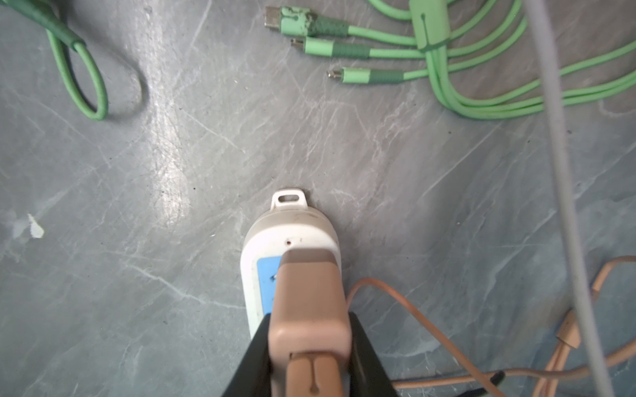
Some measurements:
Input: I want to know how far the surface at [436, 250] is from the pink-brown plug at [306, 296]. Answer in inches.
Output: 4.3 inches.
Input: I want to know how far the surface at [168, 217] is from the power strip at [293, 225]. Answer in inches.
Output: 3.1 inches.
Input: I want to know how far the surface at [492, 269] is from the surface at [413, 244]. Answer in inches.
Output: 2.4 inches.
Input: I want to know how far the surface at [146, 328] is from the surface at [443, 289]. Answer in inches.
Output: 7.9 inches.
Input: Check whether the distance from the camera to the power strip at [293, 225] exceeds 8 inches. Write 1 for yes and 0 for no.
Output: 0
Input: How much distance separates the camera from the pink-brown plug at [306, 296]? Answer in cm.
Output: 8.1 centimetres.
